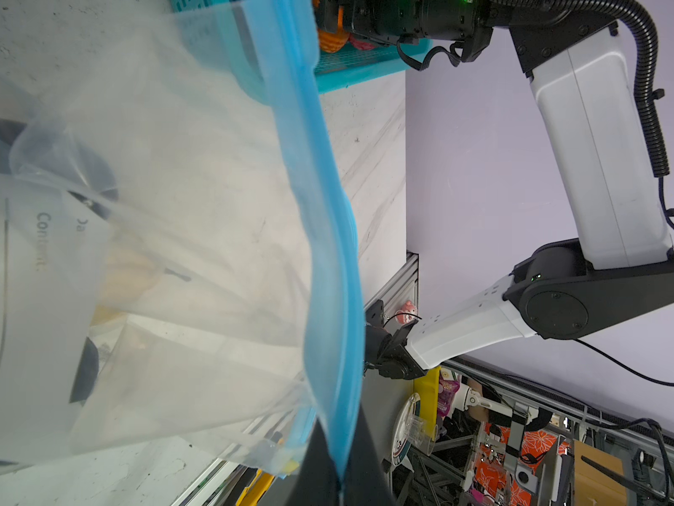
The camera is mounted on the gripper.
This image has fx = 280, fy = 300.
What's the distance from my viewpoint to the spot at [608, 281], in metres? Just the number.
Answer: 0.238
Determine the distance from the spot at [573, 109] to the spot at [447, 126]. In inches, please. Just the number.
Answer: 17.5
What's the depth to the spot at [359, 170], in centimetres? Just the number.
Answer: 49.4
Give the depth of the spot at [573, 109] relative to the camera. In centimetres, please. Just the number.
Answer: 21.5
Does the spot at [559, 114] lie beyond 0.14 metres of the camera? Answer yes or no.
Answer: Yes.
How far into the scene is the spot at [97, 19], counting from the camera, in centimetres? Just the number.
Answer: 20.3
